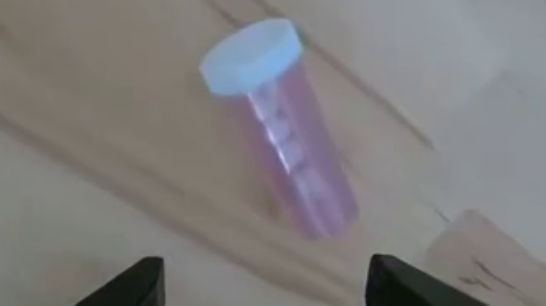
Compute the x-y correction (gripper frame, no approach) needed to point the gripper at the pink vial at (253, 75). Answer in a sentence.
Move the gripper 0.0 inches to the left and 1.3 inches up.
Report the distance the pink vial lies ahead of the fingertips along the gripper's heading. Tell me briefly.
Roughly 2.3 inches ahead of the tips.
